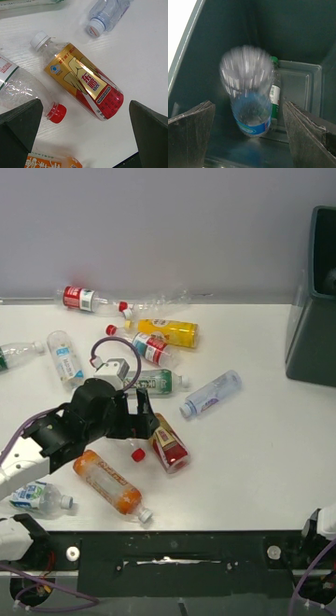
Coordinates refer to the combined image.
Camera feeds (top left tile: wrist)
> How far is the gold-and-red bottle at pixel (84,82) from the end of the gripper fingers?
94mm
